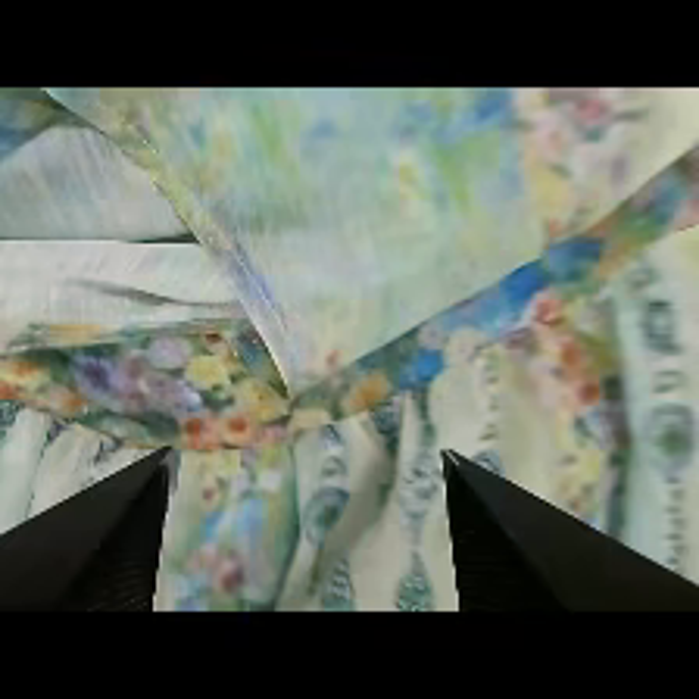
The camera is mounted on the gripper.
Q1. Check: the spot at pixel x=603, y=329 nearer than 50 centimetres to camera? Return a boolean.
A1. True

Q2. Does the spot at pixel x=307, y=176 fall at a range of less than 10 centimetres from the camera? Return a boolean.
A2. False

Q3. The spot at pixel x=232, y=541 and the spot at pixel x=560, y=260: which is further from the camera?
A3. The spot at pixel x=232, y=541.

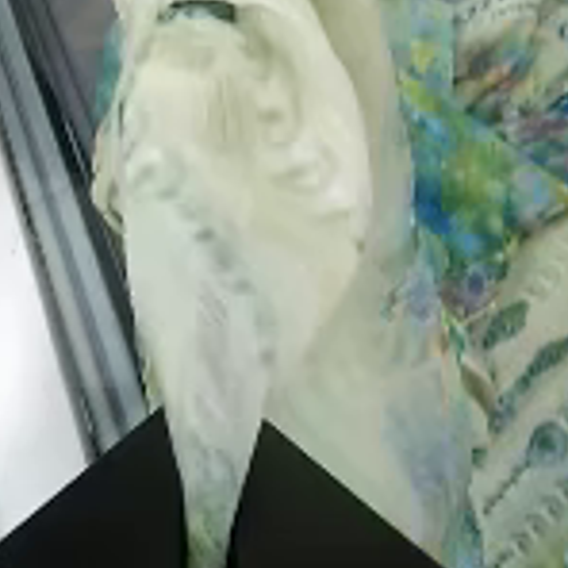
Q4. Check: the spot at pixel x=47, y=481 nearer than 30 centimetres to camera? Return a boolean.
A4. False

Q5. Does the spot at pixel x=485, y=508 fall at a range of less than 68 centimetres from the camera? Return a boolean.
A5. True

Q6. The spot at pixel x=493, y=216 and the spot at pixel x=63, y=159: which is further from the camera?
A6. The spot at pixel x=63, y=159.

